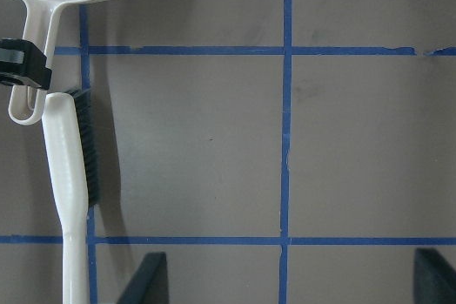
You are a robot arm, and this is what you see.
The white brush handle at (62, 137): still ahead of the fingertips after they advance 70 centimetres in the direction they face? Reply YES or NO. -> NO
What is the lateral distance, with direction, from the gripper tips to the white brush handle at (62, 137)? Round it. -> Left by 23 centimetres
